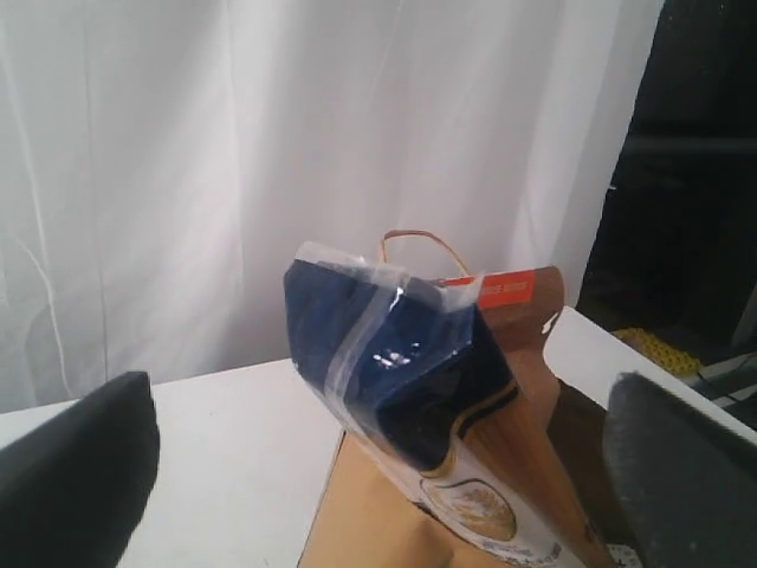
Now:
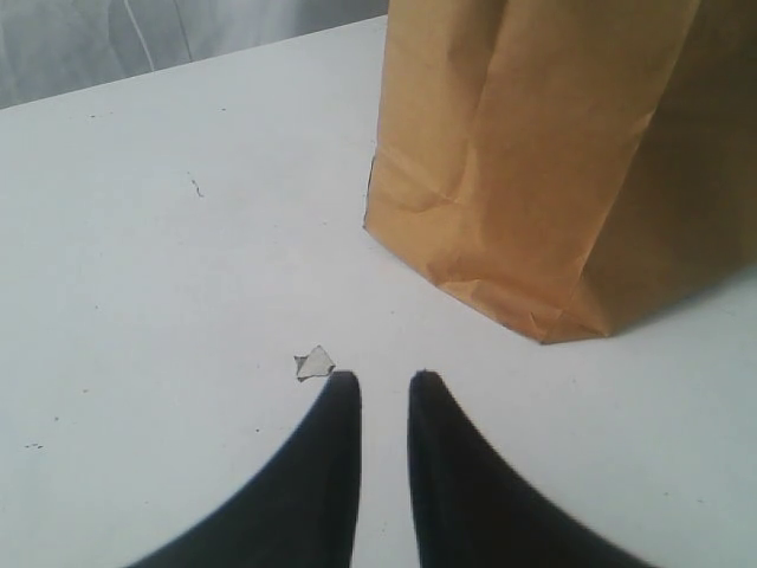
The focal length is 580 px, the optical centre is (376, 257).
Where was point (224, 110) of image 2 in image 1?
hidden
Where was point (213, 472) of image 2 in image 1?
out of view
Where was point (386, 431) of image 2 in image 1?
out of view
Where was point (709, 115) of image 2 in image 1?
out of view
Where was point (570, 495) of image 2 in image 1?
out of view
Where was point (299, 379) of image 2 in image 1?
out of view
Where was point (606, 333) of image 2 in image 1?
out of view
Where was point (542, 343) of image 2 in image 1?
out of view
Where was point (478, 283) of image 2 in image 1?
out of view
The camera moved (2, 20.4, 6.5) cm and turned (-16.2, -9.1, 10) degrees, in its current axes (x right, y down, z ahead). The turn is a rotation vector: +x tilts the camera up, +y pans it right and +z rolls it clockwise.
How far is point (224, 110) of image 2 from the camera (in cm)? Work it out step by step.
In image 1: hidden, so can't triangulate
Depth ≈ 57.4 cm
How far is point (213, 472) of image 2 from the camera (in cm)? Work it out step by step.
In image 1: out of view, so can't triangulate
Depth ≈ 26.4 cm
